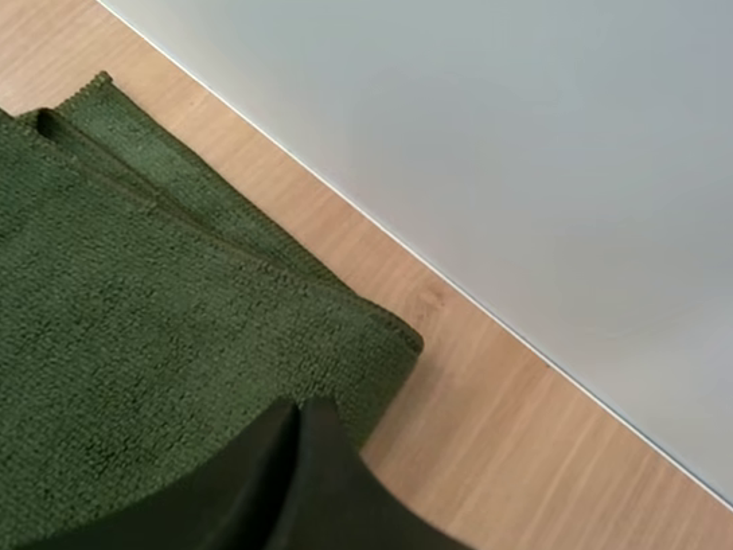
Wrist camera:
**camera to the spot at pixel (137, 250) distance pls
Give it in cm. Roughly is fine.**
17 cm

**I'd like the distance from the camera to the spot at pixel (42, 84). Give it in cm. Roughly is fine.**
22 cm

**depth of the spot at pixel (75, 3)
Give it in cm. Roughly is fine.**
24 cm

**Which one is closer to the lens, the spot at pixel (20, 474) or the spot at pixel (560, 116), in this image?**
The spot at pixel (560, 116)

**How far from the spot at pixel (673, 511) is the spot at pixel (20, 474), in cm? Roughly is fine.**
20 cm

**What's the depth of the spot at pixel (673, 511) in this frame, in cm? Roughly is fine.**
17 cm

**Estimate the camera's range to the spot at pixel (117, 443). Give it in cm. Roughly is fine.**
15 cm

